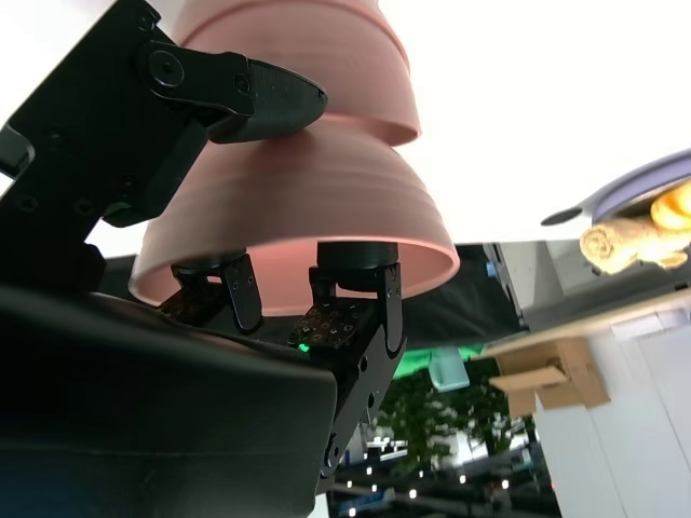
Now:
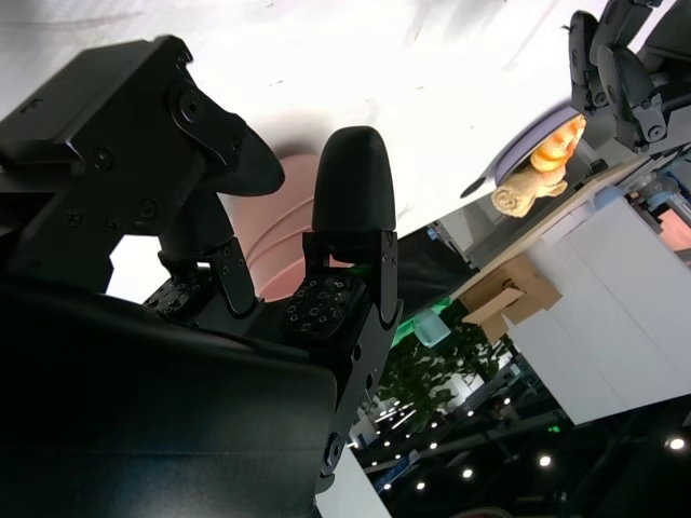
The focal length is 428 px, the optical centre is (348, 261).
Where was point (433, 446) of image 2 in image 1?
[412, 494]
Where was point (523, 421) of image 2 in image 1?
[514, 512]
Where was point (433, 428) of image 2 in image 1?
[419, 477]
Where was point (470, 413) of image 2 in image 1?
[462, 479]
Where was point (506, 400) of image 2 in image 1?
[504, 483]
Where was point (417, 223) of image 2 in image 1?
[474, 235]
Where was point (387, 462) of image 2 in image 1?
[362, 487]
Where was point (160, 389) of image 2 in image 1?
on the gripper
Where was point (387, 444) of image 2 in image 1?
[369, 470]
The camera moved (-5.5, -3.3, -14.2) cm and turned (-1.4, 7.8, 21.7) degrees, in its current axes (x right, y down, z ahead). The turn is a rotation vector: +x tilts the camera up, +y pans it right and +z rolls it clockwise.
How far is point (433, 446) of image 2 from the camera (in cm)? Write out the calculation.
In image 1: (412, 494)
Lens distortion: small
Without the rotation = (412, 494) rotated by (1.4, -7.8, -21.7) degrees = (431, 448)
Shift in x = 431 - 433 = -2 px, too small to triangulate
Estimated depth ≈ 450.2 cm
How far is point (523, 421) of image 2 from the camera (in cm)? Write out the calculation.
In image 1: (514, 512)
Lens distortion: small
Without the rotation = (514, 512) rotated by (1.4, -7.8, -21.7) degrees = (522, 422)
Shift in x = 522 - 523 = -1 px, too small to triangulate
Estimated depth ≈ 421.9 cm
